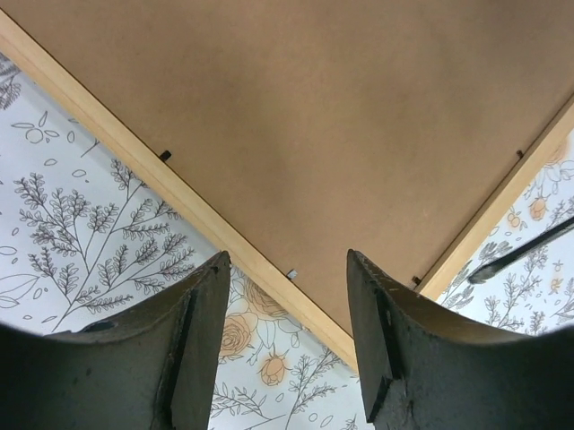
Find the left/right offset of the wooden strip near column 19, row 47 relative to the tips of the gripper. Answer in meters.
0.137 left
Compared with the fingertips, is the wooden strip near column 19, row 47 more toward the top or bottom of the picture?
top
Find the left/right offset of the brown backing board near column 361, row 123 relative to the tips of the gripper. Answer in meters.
0.049 right
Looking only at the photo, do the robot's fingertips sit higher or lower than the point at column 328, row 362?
higher
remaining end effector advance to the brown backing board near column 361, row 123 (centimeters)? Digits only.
11.9
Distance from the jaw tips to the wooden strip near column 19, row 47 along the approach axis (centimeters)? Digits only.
10.0
